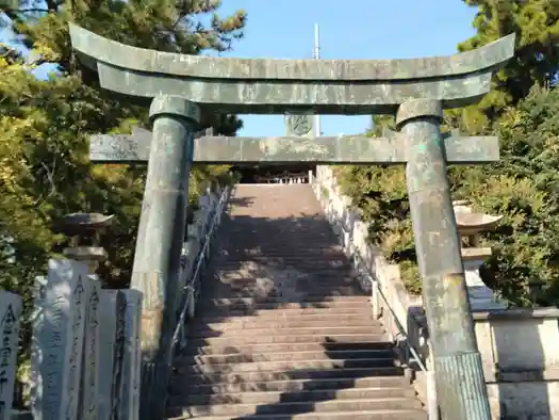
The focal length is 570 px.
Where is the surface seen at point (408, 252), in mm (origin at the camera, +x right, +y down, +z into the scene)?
(2690, 878, 11907)

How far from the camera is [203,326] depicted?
1079 centimetres

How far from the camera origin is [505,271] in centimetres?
1216

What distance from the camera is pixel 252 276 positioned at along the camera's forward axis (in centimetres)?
1330

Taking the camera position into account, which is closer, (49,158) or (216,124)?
(49,158)

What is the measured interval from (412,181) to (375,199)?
5849 mm

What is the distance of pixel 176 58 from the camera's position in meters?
7.83

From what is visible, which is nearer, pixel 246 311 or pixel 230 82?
pixel 230 82

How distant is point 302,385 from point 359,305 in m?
3.18

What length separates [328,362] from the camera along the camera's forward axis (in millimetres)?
9448

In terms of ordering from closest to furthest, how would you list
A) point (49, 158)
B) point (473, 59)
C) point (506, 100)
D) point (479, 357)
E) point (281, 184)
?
point (479, 357), point (473, 59), point (49, 158), point (506, 100), point (281, 184)

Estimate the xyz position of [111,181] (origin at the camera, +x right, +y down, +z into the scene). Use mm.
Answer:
(-3208, -538, 11065)

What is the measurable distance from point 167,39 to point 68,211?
4.67 metres

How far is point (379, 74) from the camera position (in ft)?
26.3

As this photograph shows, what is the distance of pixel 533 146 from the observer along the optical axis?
13.6 metres

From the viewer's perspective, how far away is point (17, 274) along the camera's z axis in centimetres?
849

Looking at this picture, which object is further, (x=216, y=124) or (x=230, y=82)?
(x=216, y=124)

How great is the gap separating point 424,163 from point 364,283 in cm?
539

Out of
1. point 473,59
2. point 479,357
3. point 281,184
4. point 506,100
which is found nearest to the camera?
point 479,357

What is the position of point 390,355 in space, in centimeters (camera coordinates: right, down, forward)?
(189, 248, 976)

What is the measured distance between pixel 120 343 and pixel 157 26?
859 cm

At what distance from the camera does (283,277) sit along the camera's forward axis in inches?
513

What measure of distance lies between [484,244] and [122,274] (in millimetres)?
7720
